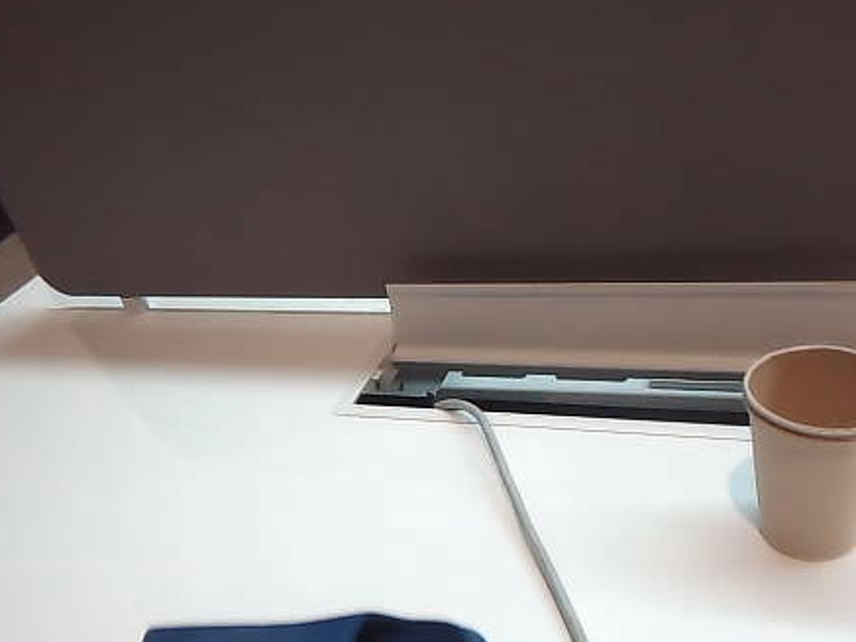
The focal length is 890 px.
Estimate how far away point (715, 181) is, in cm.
61.6
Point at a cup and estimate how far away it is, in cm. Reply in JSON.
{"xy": [823, 401], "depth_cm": 49.0}
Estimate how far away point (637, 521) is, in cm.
54.7
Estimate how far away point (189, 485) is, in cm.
66.7
